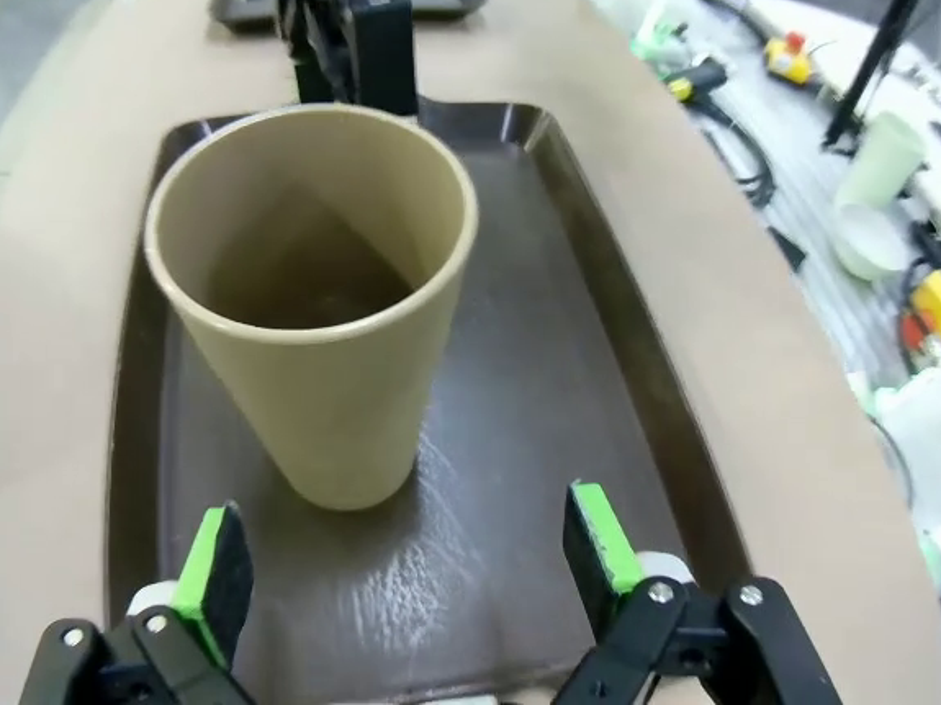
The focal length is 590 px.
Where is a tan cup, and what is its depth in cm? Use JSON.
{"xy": [310, 234], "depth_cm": 21.1}
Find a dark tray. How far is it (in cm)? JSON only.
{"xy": [437, 591], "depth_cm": 24.7}
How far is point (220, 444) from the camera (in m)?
0.28
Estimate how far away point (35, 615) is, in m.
0.21
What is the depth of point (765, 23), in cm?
97.7
